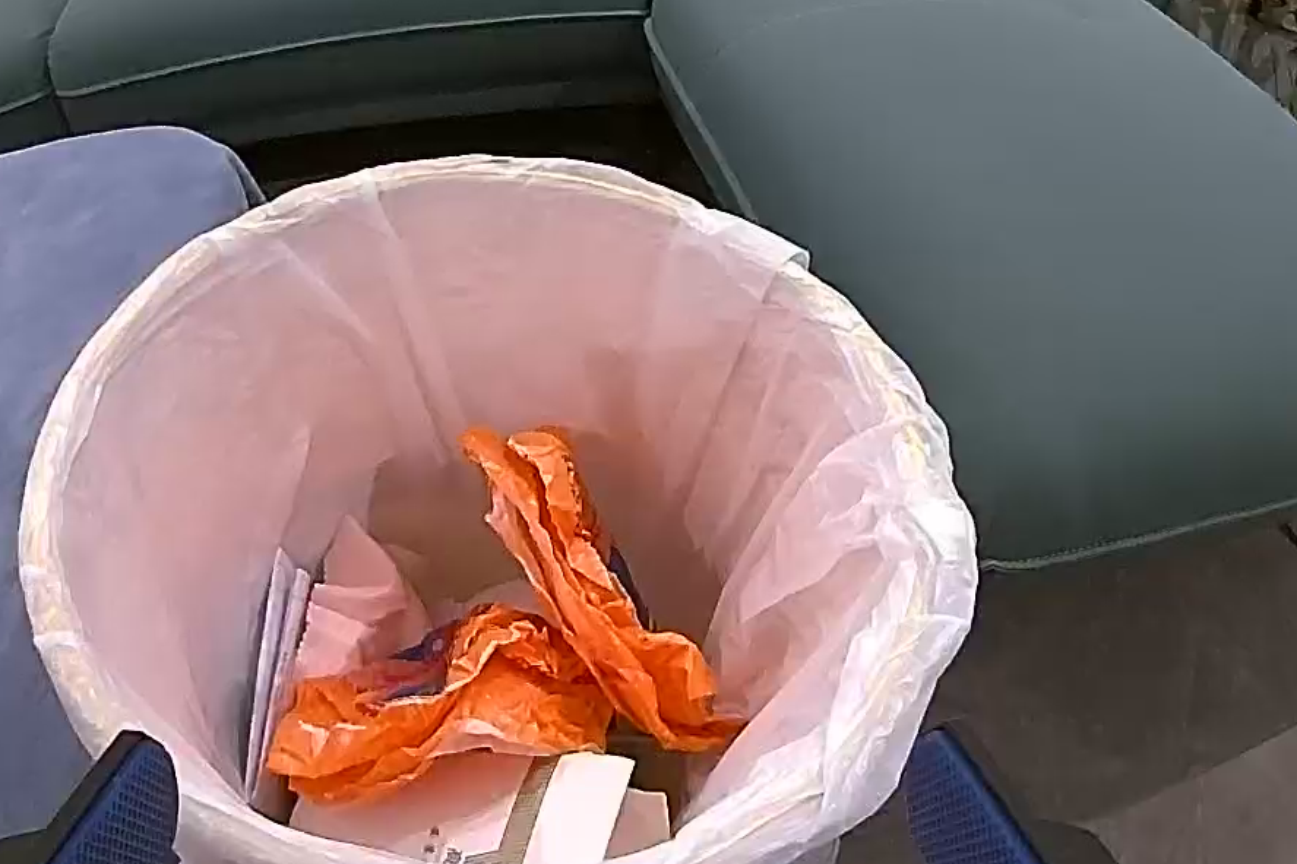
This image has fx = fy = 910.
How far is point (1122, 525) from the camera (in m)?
0.472
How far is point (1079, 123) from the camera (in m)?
0.622
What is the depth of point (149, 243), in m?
0.431
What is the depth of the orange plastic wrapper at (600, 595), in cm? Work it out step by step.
Actual size ~ 13.0 cm
Edges: (502, 439), (697, 750)
Apparent size = sqrt((697 - 502)**2 + (750 - 439)**2) = 367 px
Depth = focal length * actual size / apparent size = 910 * 13.0 / 367 = 32.2 cm
